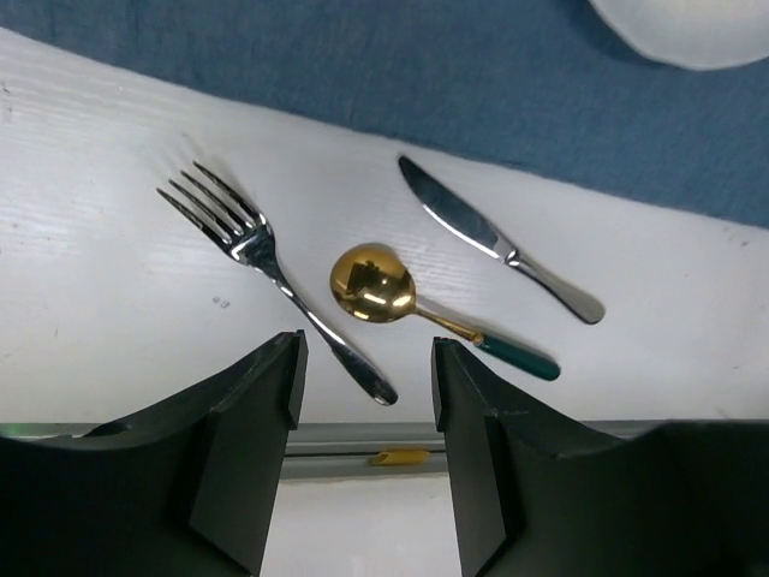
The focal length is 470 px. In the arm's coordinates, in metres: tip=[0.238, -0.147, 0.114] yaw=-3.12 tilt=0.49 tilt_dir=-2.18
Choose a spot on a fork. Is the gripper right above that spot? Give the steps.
Fork: pixel (233, 222)
Going straight down, the gripper lands at: (310, 230)
Error right in the picture: about -0.037 m
Error up in the picture: about 0.008 m
Picture right, in the arm's axes = (cos(yaw), sin(yaw)) = (cos(-3.12), sin(-3.12)) = (-1.000, -0.022)
Picture up, in the arm's axes = (-sin(yaw), cos(yaw)) = (0.022, -1.000)
Move = error right * picture right + error up * picture up = -0.037 * (-1.000, -0.022) + 0.008 * (0.022, -1.000) = (0.037, -0.007) m
Target = tip + move = (0.238, -0.147) + (0.037, -0.007) = (0.275, -0.154) m
Distance to move = sqrt(0.037^2 + (-0.007)^2) = 0.038 m
Lined up (within 0.02 m)? 0.038 >= 0.02, so no
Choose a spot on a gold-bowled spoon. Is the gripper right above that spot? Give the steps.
Gold-bowled spoon: pixel (373, 285)
Going straight down, the gripper lands at: (310, 230)
Error right in the picture: about 0.031 m
Error up in the picture: about -0.033 m
Picture right, in the arm's axes = (cos(yaw), sin(yaw)) = (cos(-3.12), sin(-3.12)) = (-1.000, -0.022)
Picture up, in the arm's axes = (-sin(yaw), cos(yaw)) = (0.022, -1.000)
Move = error right * picture right + error up * picture up = 0.031 * (-1.000, -0.022) + (-0.033) * (0.022, -1.000) = (-0.032, 0.032) m
Target = tip + move = (0.238, -0.147) + (-0.032, 0.032) = (0.206, -0.115) m
Distance to move = sqrt((-0.032)^2 + 0.032^2) = 0.045 m
Lined up (within 0.02 m)? 0.045 >= 0.02, so no
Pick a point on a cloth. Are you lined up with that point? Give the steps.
Cloth: pixel (526, 84)
Going straight down, the gripper lands at: (310, 230)
Error right in the picture: about 0.104 m
Error up in the picture: about 0.068 m
Picture right, in the arm's axes = (cos(yaw), sin(yaw)) = (cos(-3.12), sin(-3.12)) = (-1.000, -0.022)
Picture up, in the arm's axes = (-sin(yaw), cos(yaw)) = (0.022, -1.000)
Move = error right * picture right + error up * picture up = 0.104 * (-1.000, -0.022) + 0.068 * (0.022, -1.000) = (-0.103, -0.070) m
Target = tip + move = (0.238, -0.147) + (-0.103, -0.070) = (0.135, -0.217) m
Distance to move = sqrt((-0.103)^2 + (-0.070)^2) = 0.125 m
Lined up (within 0.02 m)? 0.125 >= 0.02, so no
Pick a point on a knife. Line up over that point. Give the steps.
Knife: pixel (454, 215)
Going straight down, the gripper lands at: (310, 230)
Error right in the picture: about 0.078 m
Error up in the picture: about 0.001 m
Picture right, in the arm's axes = (cos(yaw), sin(yaw)) = (cos(-3.12), sin(-3.12)) = (-1.000, -0.022)
Picture up, in the arm's axes = (-sin(yaw), cos(yaw)) = (0.022, -1.000)
Move = error right * picture right + error up * picture up = 0.078 * (-1.000, -0.022) + 0.001 * (0.022, -1.000) = (-0.078, -0.003) m
Target = tip + move = (0.238, -0.147) + (-0.078, -0.003) = (0.160, -0.150) m
Distance to move = sqrt((-0.078)^2 + (-0.003)^2) = 0.078 m
Already lined up (within 0.02 m)? 0.078 >= 0.02, so no
